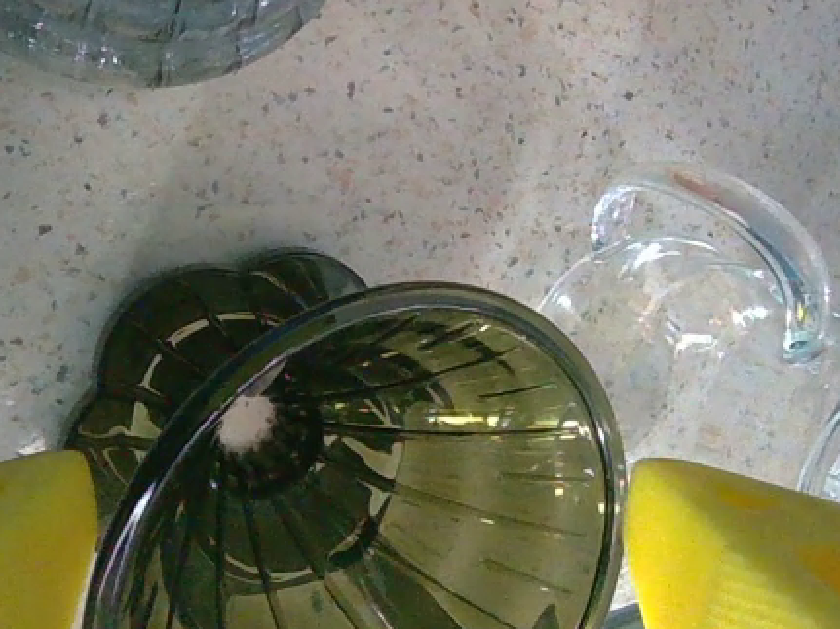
How far is the olive-green dripper at (x=365, y=491) from my fingertips?
a) 103 mm
b) 61 mm
a
